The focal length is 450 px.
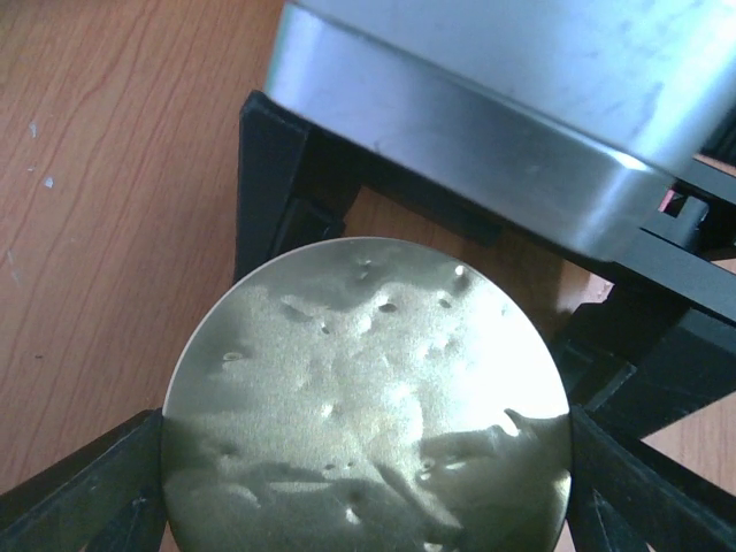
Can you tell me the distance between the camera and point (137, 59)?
0.600 ft

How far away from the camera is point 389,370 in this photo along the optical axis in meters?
0.089

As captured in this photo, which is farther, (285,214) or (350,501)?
(285,214)

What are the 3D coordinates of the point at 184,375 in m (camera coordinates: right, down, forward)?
(-0.036, 0.020, 0.091)

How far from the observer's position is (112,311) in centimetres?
16.0

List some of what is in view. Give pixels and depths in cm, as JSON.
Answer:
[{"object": "dented gold lid", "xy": [368, 403], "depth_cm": 8.8}]

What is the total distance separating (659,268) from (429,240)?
0.084 metres

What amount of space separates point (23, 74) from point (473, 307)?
0.205 metres

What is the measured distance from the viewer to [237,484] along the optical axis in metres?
0.086

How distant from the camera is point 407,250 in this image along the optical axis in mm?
94

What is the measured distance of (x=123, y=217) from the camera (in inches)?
6.60

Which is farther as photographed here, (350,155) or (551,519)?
(350,155)

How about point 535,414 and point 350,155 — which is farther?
point 350,155

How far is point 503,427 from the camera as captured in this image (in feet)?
0.283

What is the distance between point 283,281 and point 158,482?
0.047m

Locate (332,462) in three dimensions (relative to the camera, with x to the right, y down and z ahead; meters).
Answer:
(-0.006, 0.035, 0.086)

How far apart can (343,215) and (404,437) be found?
71mm

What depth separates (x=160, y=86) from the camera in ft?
0.591
